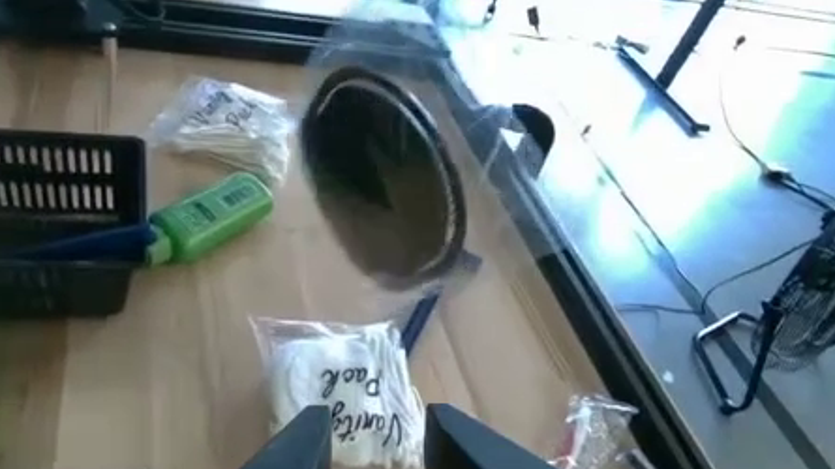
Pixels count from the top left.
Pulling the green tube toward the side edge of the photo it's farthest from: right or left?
Right.
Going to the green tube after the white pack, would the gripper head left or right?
Left.
